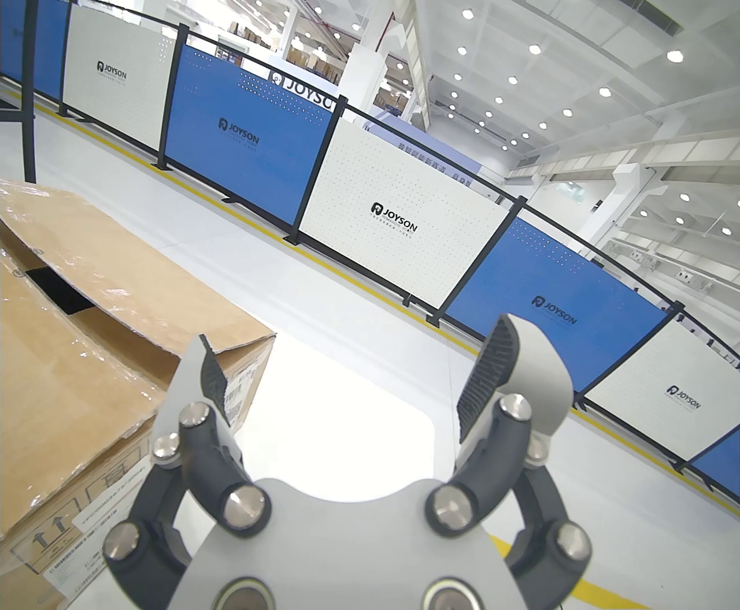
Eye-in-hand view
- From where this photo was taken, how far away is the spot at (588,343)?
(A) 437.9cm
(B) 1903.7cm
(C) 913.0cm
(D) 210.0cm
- (D)
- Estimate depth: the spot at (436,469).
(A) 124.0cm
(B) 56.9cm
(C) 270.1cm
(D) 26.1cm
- (A)
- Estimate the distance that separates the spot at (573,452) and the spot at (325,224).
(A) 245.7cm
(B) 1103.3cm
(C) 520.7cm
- (A)
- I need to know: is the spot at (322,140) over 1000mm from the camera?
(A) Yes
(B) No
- (A)
